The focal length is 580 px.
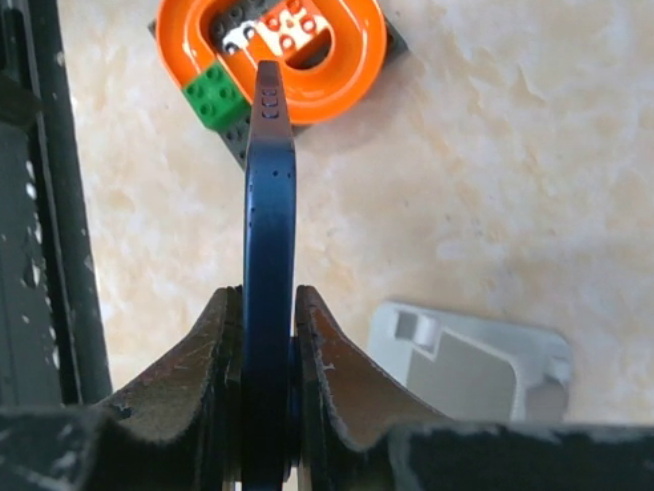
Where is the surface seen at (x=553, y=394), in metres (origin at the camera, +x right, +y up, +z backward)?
(0.116, -0.077, -0.308)

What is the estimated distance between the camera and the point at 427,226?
0.349 meters

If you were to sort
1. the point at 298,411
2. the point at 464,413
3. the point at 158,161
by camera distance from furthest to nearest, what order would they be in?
the point at 158,161 → the point at 464,413 → the point at 298,411

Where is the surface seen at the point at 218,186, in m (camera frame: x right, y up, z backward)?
(-0.073, 0.039, -0.382)

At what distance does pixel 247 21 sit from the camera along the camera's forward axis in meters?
0.360

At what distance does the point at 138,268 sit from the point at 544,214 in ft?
0.868

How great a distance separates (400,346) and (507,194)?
0.107 m

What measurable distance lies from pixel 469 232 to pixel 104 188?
0.831 ft

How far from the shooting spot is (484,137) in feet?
1.118

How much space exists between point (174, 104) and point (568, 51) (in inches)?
9.82

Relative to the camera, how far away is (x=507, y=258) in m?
0.339

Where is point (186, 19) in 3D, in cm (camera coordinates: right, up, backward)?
(-9.1, 14.6, -36.0)

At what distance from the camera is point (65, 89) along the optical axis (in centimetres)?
41.9

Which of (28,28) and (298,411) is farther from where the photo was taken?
(28,28)

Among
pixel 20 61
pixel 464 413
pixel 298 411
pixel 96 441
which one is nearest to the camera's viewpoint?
pixel 96 441

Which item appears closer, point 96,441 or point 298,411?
point 96,441

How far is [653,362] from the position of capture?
0.322m

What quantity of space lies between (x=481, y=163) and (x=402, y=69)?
0.245 feet

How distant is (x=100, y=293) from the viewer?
15.90 inches

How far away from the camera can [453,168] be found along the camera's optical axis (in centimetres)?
34.5

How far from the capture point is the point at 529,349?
33.3cm

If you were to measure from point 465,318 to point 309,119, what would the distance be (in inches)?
5.79

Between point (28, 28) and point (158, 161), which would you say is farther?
point (28, 28)
